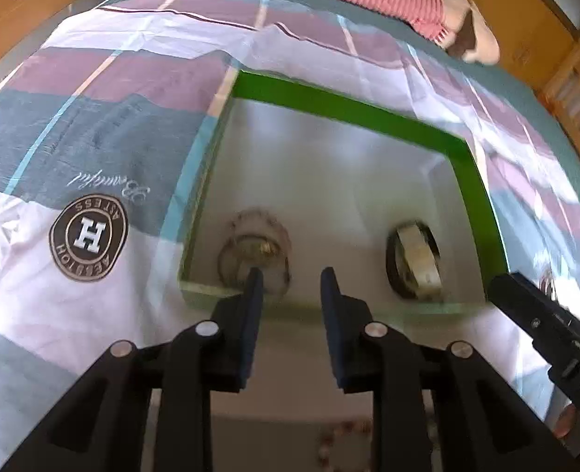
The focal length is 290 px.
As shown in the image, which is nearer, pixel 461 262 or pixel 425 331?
pixel 425 331

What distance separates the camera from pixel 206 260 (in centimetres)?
21.7

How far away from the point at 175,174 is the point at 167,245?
0.071 meters

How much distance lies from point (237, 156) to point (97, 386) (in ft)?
0.808

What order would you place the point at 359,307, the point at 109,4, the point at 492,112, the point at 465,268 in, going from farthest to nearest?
the point at 492,112
the point at 109,4
the point at 465,268
the point at 359,307

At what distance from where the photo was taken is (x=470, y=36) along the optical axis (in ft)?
1.992

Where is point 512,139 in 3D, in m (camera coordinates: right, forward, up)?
(0.540, 0.508, 0.215)

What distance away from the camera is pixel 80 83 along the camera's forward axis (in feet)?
0.849

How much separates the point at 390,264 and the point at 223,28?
449mm

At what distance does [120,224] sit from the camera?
209 millimetres

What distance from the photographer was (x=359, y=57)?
0.451 m

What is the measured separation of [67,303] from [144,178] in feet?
0.430

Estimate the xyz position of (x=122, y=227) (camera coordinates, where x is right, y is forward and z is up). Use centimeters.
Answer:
(-13.9, 20.8, 0.4)

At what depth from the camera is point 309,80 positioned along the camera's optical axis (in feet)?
1.204

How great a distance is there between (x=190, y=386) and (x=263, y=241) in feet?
0.592

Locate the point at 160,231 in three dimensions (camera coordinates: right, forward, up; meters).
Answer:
(-0.106, 0.219, 0.002)

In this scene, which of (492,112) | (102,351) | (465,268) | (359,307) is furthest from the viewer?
(492,112)

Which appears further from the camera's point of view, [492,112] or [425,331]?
[492,112]

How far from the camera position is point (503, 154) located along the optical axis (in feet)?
1.403

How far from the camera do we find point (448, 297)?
0.262m

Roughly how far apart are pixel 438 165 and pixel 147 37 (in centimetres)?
47.2

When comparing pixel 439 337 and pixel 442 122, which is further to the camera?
pixel 442 122

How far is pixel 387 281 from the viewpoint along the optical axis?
0.832 feet
